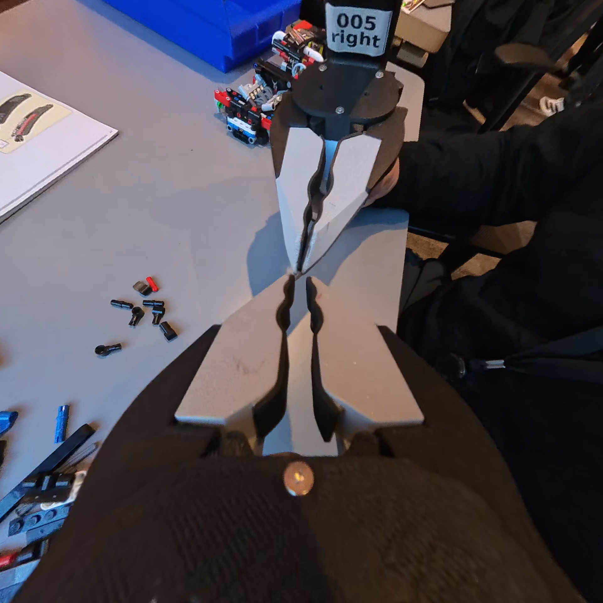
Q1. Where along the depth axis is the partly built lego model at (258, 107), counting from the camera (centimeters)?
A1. 31.7 centimeters

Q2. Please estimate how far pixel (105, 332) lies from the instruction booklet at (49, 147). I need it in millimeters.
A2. 213 millimeters

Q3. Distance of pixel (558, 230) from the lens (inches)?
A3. 9.3 inches

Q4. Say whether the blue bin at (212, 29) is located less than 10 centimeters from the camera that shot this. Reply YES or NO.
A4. NO

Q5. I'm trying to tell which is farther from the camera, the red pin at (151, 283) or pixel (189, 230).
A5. pixel (189, 230)

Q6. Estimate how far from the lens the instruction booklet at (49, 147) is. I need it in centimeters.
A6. 25.8 centimeters

